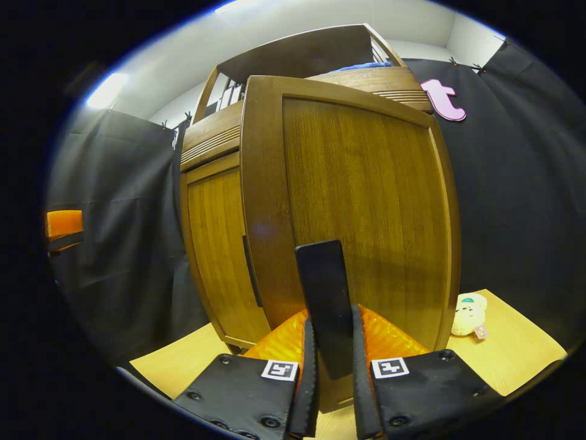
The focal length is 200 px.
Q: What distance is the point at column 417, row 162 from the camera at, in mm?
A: Estimated at 181 mm.
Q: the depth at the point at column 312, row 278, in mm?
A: Depth: 116 mm.
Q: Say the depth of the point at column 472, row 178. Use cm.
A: The depth is 44.2 cm.
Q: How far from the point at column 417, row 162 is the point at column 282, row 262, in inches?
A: The distance is about 7.4 in.
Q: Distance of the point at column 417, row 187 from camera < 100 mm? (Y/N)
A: N.
